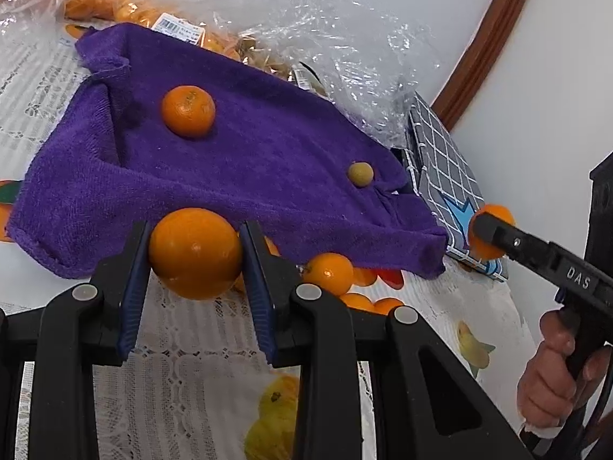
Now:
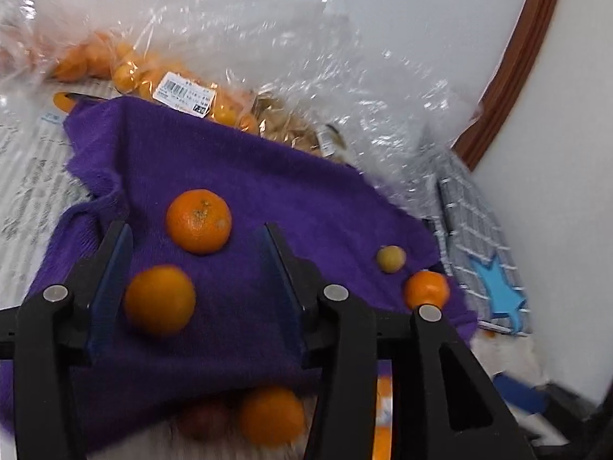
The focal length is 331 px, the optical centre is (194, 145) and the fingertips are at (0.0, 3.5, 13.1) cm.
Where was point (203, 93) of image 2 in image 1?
[193, 30]
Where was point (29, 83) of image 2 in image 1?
[46, 13]
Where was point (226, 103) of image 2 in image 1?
[213, 38]
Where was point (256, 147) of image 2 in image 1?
[238, 71]
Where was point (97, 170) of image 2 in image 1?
[109, 57]
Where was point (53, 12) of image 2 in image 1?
out of view
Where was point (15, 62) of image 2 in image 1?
out of view
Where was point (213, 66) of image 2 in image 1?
[202, 9]
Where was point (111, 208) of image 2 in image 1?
[119, 78]
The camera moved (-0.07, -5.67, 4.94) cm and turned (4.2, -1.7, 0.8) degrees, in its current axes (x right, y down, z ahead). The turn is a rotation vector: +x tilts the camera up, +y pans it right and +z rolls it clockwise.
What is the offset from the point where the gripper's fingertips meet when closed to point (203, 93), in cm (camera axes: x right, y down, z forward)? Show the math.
Match in image 1: (193, 30)
Lens distortion: too large to triangulate
Depth ~ 34.4 cm
Right of the camera = (x - centre x) * depth / focal length = (203 - 194) * 34.4 / 331 = 0.9 cm
Down from the camera = (y - centre y) * depth / focal length = (93 - 145) * 34.4 / 331 = -5.4 cm
From the fingertips = (right, down, depth) - fingertips = (0.9, -5.4, 34.4) - (0.0, 3.5, 13.1) = (0.9, -8.9, 21.3) cm
Would closing now pinch that exact spot? no
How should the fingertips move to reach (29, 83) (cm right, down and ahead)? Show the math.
Match in image 1: (46, 13)
Lens distortion: too large to triangulate
Depth ~ 25.3 cm
Right of the camera ~ -14.1 cm
Down from the camera ~ -5.3 cm
From the fingertips = (right, down, depth) - fingertips = (-14.1, -5.3, 25.3) - (0.0, 3.5, 13.1) = (-14.1, -8.8, 12.2) cm
Would closing now pinch that exact spot? no
